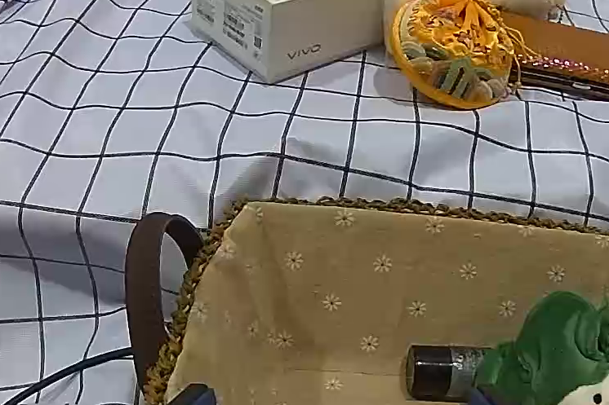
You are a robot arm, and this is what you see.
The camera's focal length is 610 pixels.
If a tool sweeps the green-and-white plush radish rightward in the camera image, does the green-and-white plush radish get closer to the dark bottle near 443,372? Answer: no
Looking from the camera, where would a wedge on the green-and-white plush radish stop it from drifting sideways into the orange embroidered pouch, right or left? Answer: left
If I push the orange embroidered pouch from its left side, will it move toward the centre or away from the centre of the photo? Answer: away from the centre
